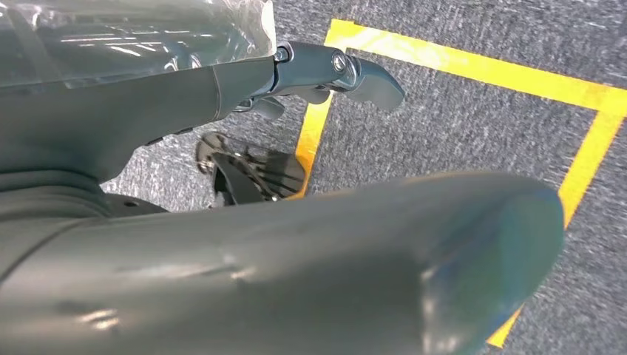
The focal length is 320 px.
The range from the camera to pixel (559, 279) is 23.1 inches.
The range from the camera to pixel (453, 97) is 20.6 inches.
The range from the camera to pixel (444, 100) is 20.7 inches.
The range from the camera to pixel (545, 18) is 18.6 inches.
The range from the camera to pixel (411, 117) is 21.3 inches.
